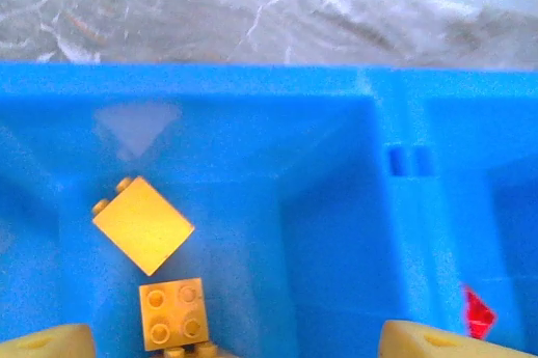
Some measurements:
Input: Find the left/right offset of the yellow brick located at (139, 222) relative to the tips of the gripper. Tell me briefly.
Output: Best guess: 4.6 centimeters to the left.
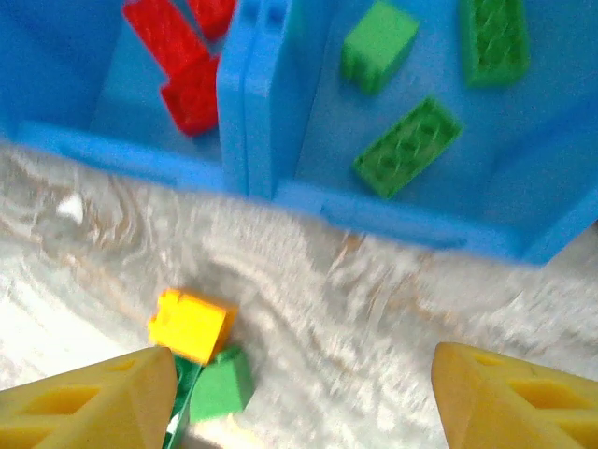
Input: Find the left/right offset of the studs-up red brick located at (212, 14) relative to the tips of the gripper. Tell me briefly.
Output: Best guess: 5.9 centimeters to the left.
